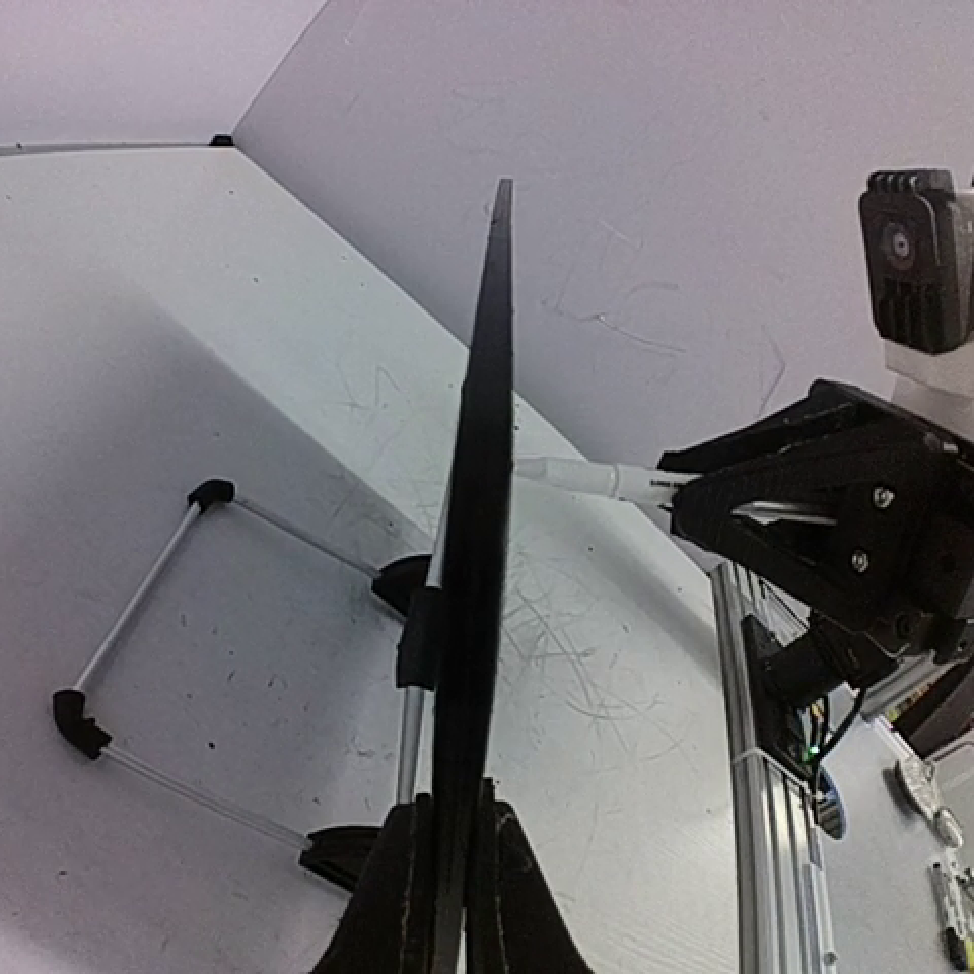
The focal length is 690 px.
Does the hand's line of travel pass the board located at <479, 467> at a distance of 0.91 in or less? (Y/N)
N.
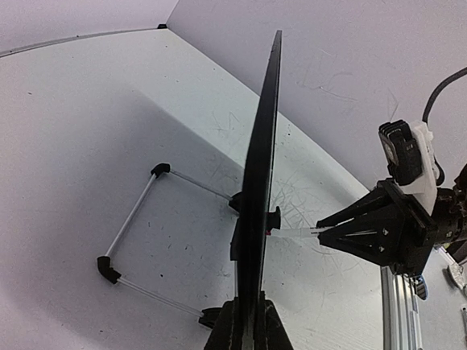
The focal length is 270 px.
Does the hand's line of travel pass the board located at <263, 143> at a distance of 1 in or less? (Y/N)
N.
